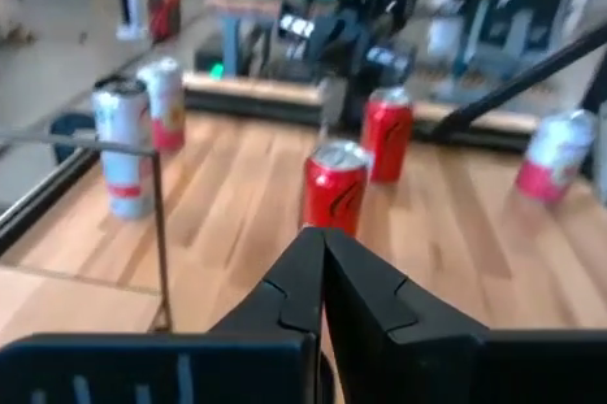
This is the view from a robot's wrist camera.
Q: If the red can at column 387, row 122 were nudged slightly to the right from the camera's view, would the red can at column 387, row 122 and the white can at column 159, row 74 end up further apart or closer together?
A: Further apart
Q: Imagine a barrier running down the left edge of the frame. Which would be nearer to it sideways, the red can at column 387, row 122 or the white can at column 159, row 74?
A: The white can
